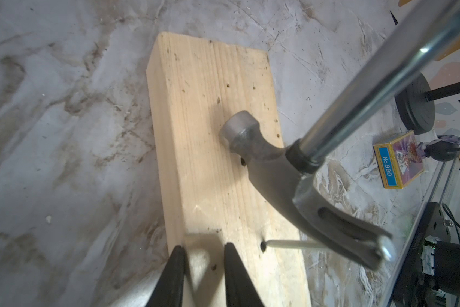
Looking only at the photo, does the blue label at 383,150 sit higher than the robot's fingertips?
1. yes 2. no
1

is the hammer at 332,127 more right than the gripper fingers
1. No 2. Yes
2

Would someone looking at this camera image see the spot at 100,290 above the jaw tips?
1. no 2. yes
1

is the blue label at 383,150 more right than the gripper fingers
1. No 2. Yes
2

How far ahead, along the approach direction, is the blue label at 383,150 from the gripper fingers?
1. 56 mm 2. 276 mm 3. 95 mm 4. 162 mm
4

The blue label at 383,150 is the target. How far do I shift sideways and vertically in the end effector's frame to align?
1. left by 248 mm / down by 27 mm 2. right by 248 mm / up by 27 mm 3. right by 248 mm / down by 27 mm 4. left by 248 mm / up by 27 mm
3

